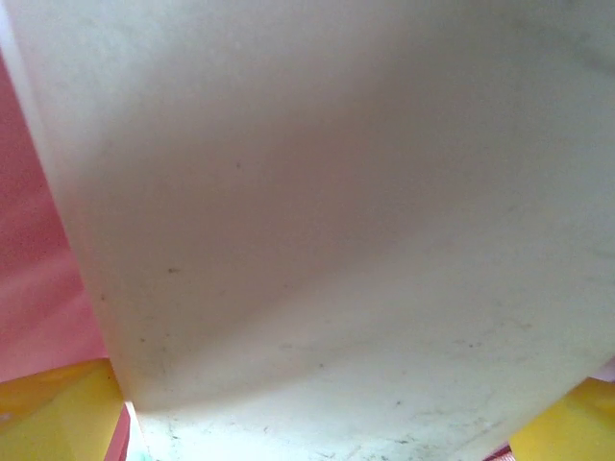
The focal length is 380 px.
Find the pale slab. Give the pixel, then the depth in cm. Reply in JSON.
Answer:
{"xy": [336, 240], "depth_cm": 6.9}

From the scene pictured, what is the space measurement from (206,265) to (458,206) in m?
0.047

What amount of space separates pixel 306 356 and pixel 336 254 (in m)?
0.027

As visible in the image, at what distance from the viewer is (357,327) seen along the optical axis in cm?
7.9

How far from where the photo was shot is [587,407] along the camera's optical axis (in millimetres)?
67

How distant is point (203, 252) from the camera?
2.72 inches

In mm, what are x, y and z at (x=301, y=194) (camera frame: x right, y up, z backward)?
(-1, 7, -65)

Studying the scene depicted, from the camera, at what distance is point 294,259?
2.78 inches

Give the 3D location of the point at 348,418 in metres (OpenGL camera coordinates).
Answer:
(0.010, -0.046, -0.094)

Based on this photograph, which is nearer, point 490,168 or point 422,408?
point 490,168

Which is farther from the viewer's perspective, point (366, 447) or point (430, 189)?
point (366, 447)

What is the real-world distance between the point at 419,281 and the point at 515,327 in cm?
2.5

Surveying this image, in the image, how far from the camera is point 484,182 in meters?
0.066

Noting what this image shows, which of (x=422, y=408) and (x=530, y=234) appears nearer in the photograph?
(x=530, y=234)

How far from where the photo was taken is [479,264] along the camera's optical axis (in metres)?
0.073

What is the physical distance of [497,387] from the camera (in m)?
0.089

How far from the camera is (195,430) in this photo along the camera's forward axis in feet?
0.315

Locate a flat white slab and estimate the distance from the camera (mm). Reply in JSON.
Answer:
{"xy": [336, 191], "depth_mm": 65}
